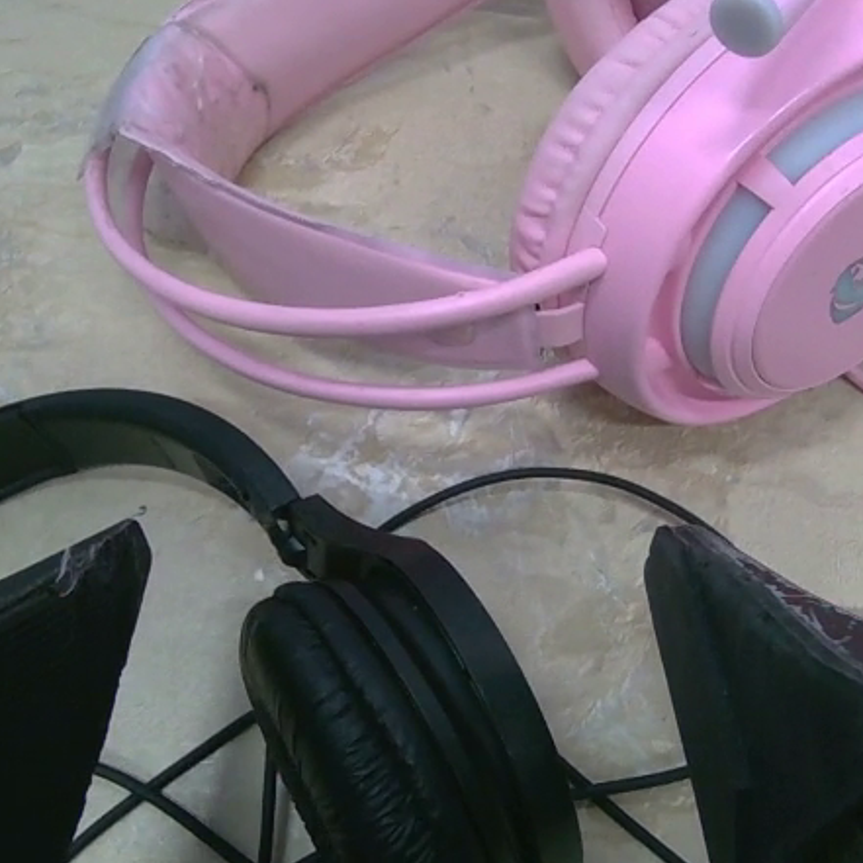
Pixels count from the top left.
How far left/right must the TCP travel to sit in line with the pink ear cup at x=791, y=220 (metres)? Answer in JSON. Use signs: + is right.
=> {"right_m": 0.065}
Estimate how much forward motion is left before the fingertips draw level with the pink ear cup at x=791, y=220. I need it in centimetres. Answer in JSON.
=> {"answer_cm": 4.0}
